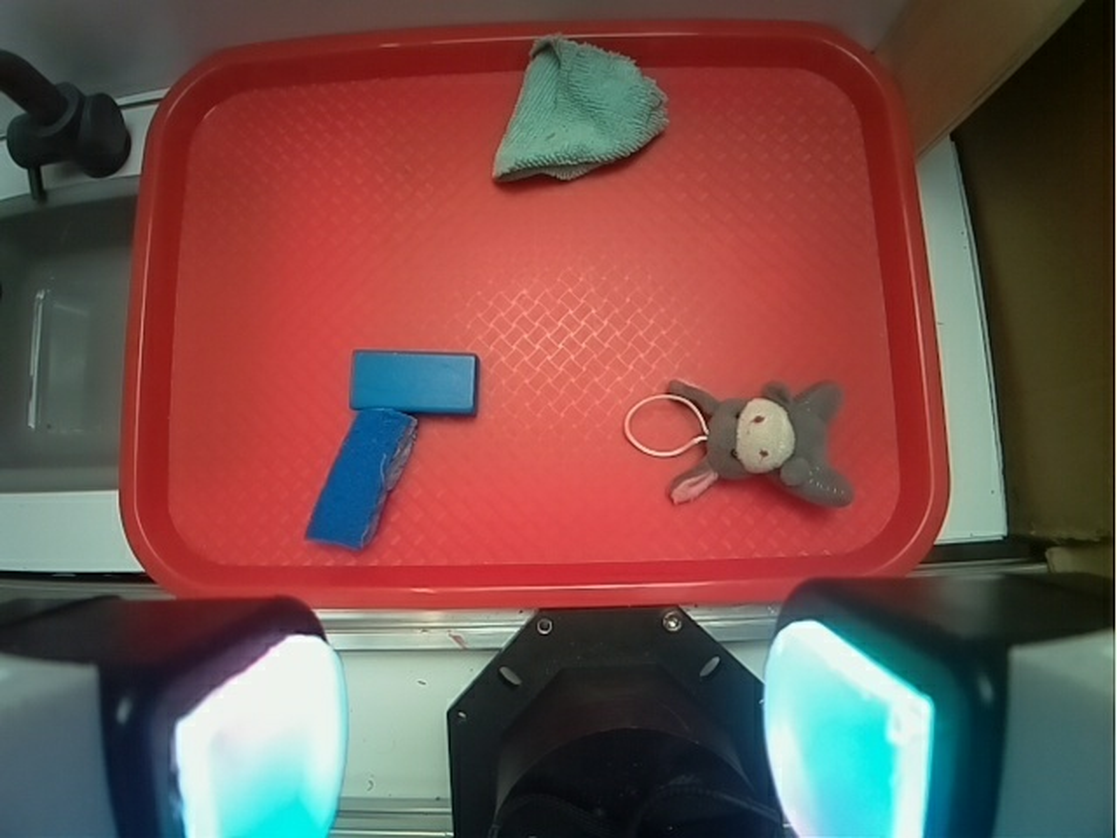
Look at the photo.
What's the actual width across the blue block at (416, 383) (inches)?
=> 1.2
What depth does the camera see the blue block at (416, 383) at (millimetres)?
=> 292
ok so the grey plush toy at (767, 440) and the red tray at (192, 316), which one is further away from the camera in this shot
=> red tray
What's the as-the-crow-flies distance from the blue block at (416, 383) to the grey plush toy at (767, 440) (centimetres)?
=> 17.3
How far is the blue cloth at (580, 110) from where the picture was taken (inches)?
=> 12.0
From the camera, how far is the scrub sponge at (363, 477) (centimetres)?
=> 28.2
